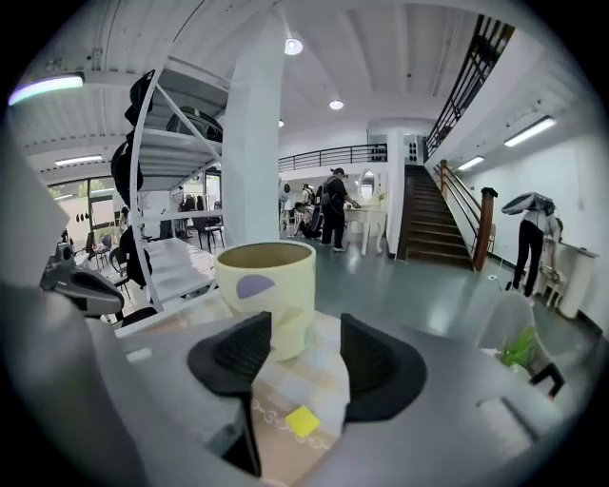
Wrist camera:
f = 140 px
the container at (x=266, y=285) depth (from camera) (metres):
0.17
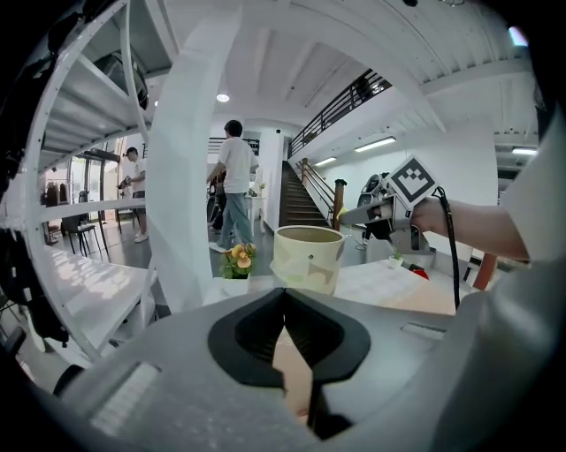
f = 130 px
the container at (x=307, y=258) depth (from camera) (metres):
0.26
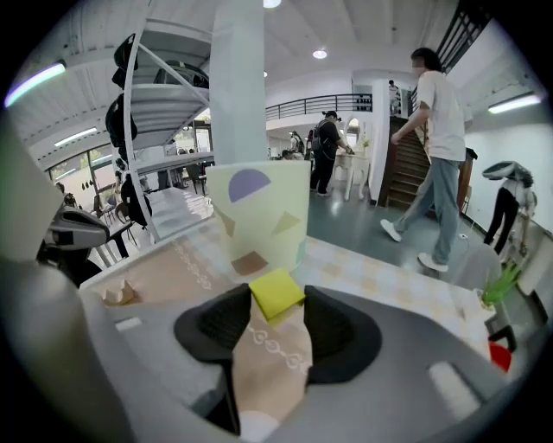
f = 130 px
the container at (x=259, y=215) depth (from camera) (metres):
0.16
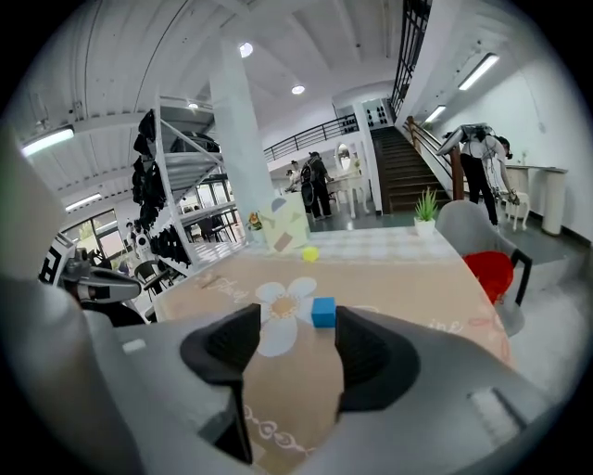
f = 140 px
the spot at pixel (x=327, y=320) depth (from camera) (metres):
0.17
